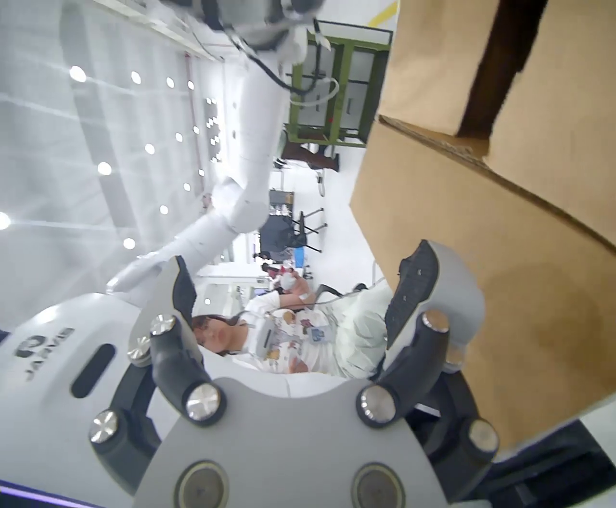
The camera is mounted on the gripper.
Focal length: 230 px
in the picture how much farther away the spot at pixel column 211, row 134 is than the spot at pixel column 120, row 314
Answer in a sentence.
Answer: The spot at pixel column 211, row 134 sits deeper in the scene than the spot at pixel column 120, row 314, by 20.3 ft.
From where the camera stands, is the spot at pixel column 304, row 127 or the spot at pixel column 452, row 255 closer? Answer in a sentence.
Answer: Of the spot at pixel column 304, row 127 and the spot at pixel column 452, row 255, nearest the camera position is the spot at pixel column 452, row 255.
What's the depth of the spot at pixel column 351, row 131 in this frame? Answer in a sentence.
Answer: The photo places the spot at pixel column 351, row 131 at a depth of 6.3 ft.
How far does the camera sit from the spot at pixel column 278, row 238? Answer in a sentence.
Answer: In camera coordinates, the spot at pixel column 278, row 238 has a depth of 13.5 ft.
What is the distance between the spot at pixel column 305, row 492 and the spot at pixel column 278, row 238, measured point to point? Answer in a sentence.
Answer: The real-world distance between the spot at pixel column 305, row 492 and the spot at pixel column 278, row 238 is approximately 13.4 ft.
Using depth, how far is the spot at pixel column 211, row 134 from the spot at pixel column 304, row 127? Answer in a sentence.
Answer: The distance from the spot at pixel column 211, row 134 to the spot at pixel column 304, row 127 is 18.7 ft.
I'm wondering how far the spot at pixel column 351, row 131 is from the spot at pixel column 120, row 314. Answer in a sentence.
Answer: The real-world distance between the spot at pixel column 120, row 314 and the spot at pixel column 351, row 131 is approximately 6.7 ft.
